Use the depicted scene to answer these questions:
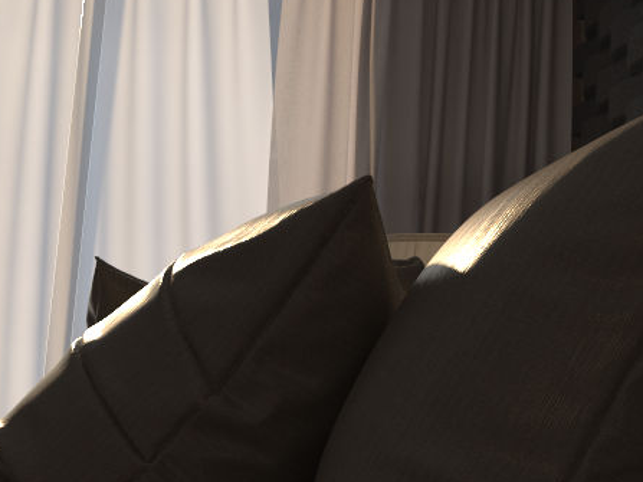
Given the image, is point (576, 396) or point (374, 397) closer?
point (576, 396)

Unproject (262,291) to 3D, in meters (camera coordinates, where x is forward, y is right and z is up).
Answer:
(1.13, -0.05, -0.04)

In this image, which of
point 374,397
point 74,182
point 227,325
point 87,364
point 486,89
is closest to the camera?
point 374,397

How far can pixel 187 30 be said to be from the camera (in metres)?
4.08

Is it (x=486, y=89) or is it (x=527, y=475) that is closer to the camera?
(x=527, y=475)

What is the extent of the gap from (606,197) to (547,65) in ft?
10.8

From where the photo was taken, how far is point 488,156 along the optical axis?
4053 millimetres

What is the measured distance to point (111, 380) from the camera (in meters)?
1.19

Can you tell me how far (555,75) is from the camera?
13.8 ft

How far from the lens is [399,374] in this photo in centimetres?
101

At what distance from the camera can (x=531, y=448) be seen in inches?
36.4

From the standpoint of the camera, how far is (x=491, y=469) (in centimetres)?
93

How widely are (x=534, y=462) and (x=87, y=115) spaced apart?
325 cm

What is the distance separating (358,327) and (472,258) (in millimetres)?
167

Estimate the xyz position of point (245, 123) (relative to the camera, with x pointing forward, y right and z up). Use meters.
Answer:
(4.05, -0.24, 0.38)

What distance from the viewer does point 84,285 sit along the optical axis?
155 inches

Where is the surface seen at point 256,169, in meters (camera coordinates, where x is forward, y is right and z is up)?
(4.04, -0.20, 0.23)

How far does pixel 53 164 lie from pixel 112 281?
241 cm

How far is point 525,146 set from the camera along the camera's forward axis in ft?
13.5

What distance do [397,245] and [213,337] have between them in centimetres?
162

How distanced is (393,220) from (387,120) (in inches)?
13.3

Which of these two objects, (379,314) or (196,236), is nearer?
(379,314)

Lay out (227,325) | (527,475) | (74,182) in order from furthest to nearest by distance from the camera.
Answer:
(74,182), (227,325), (527,475)
